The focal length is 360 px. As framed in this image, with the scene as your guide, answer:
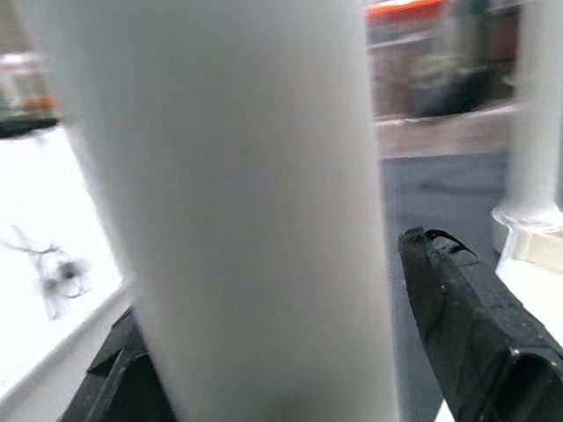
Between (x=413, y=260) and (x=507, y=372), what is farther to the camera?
(x=413, y=260)

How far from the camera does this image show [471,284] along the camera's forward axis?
0.219 ft

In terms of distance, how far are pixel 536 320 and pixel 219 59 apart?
6.6 centimetres

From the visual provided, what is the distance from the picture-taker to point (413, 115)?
2.838 feet

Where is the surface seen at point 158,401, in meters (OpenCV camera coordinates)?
(-0.022, 0.034, 0.064)

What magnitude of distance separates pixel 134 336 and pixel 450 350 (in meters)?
0.06

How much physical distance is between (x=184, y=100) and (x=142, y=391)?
0.05 m

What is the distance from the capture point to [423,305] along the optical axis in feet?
0.26

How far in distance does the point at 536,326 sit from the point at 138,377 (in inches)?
2.69

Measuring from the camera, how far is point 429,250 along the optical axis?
79 mm

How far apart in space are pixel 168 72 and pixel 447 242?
7.0cm

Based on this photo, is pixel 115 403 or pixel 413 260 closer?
pixel 115 403

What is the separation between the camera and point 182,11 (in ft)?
0.14

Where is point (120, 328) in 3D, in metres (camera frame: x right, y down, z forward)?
(-0.031, 0.023, 0.069)

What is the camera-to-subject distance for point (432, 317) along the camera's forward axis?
0.08 meters

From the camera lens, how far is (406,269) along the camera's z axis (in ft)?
0.29

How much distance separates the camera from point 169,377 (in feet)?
0.20

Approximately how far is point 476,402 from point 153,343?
0.188 feet

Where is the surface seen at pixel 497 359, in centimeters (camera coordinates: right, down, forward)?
(3.5, 2.4, 5.7)

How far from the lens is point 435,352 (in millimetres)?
75
